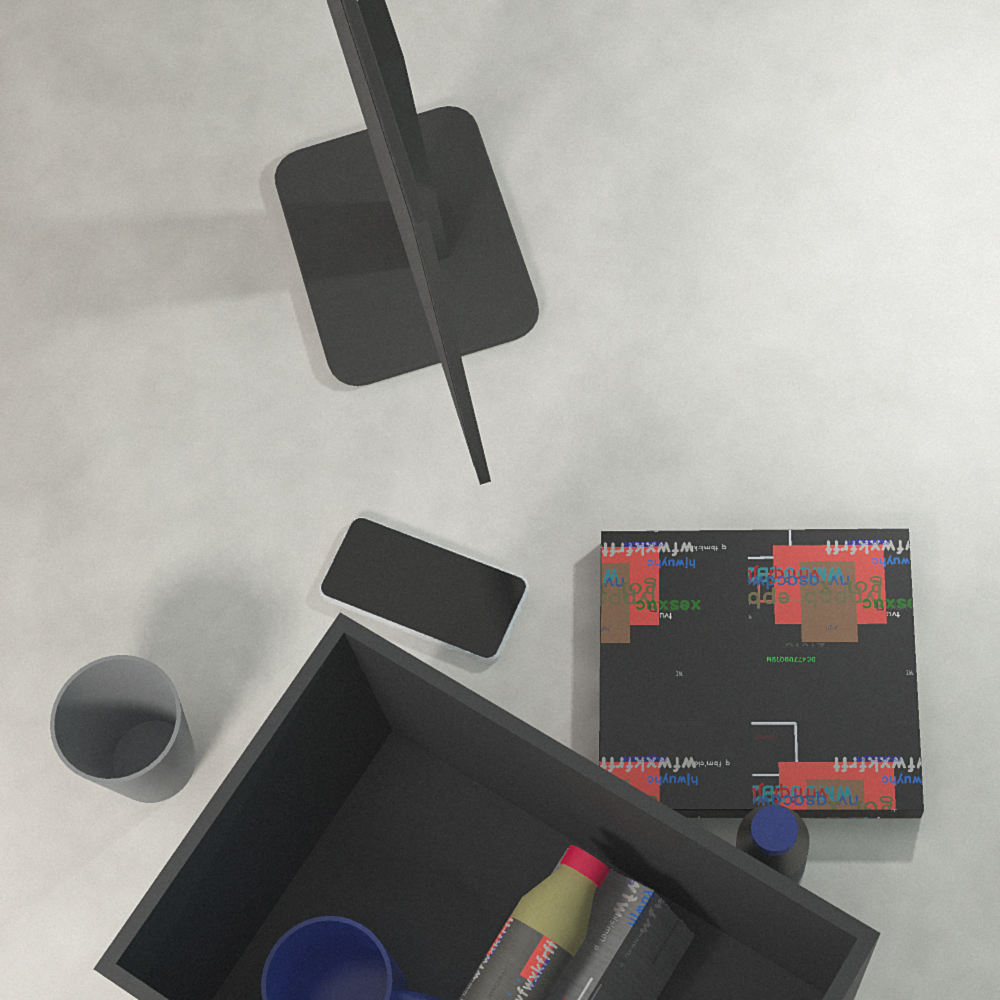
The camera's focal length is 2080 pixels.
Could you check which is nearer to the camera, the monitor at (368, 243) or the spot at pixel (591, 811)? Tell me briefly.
The closer one is the spot at pixel (591, 811).
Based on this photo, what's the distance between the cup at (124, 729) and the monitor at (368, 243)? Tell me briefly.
Roughly 0.43 metres in a straight line.
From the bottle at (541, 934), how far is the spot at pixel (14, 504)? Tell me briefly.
Estimated: 0.56 metres.
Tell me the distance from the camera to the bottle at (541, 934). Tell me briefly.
It's 1.30 metres away.
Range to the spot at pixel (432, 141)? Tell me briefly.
Close to 1.67 metres.
